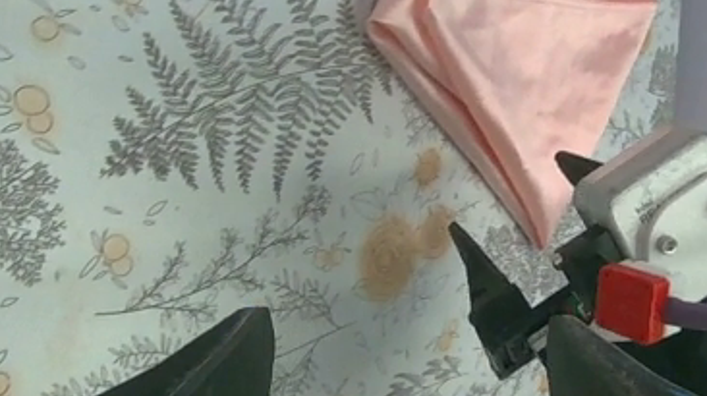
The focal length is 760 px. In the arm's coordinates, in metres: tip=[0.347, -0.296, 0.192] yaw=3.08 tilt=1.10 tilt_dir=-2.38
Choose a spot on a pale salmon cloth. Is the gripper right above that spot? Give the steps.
Pale salmon cloth: pixel (512, 18)
Spot straight below the gripper: (11, 242)
Offset right in the picture ≈ 0.285 m
Offset up in the picture ≈ 0.097 m
Picture right, in the arm's axes = (cos(yaw), sin(yaw)) = (cos(3.08), sin(3.08)) = (-0.998, 0.062)
Picture up, in the arm's axes = (-sin(yaw), cos(yaw)) = (-0.062, -0.998)
Move = offset right × picture right + offset up × picture up = 0.285 × (-0.998, 0.062) + 0.097 × (-0.062, -0.998) = (-0.290, -0.079) m
New position = tip + move = (0.347, -0.296) + (-0.290, -0.079) = (0.057, -0.375) m
Length of the move = √((-0.290)² + (-0.079)²) = 0.301 m
Lined up (within 0.02 m)? 0.301 ≥ 0.02, so no
